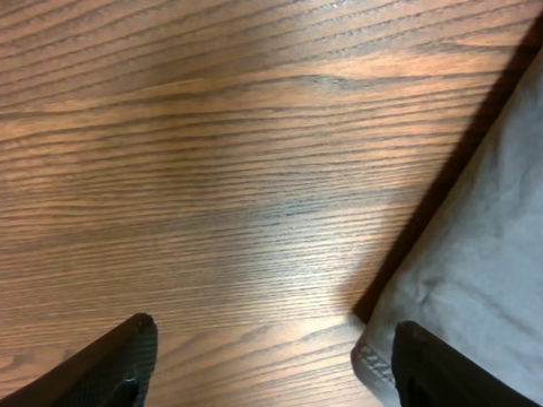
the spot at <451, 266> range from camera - 19.8 cm
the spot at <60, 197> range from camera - 20.9 cm
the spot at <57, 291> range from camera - 23.8 cm
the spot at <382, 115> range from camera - 18.9 cm
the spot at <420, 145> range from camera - 19.6 cm
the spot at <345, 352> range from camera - 26.4 cm
